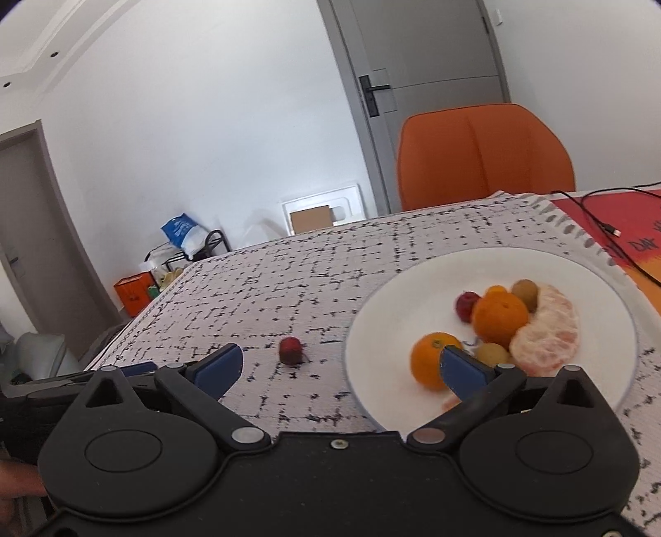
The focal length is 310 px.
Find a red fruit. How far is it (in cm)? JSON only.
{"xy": [464, 305], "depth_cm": 23.2}
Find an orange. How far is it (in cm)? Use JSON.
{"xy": [425, 353], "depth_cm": 18.5}
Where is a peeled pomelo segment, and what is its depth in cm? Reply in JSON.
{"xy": [547, 343], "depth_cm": 16.0}
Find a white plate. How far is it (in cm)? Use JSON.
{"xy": [414, 305], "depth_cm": 25.4}
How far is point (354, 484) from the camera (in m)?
0.044
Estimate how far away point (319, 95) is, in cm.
146.3
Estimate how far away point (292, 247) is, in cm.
50.6
